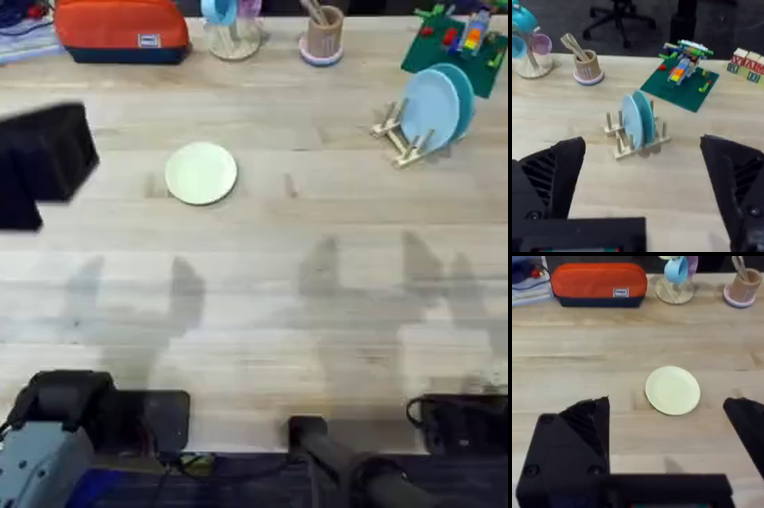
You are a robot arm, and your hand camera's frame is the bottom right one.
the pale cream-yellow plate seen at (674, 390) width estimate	0.118 m.
